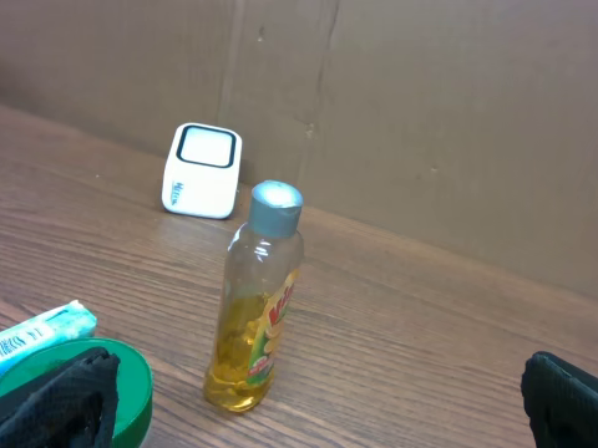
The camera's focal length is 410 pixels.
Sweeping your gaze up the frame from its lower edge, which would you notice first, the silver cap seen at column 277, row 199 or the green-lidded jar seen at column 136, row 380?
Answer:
The green-lidded jar
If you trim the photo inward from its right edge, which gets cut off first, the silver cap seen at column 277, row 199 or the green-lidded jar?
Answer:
The silver cap
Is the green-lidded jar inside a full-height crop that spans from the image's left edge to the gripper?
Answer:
Yes
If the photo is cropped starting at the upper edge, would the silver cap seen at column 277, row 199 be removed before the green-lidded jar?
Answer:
Yes
